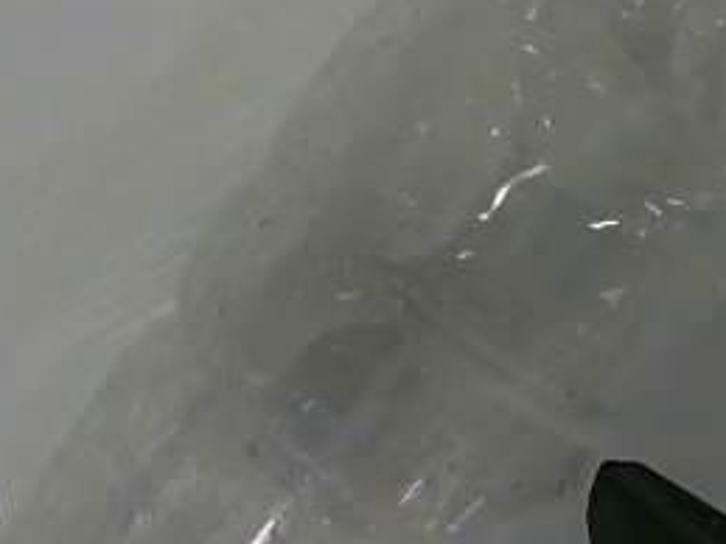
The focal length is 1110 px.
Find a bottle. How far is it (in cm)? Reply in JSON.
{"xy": [528, 175], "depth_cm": 17.6}
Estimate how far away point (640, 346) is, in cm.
18.2
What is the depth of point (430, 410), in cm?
18.9
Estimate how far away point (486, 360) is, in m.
0.184
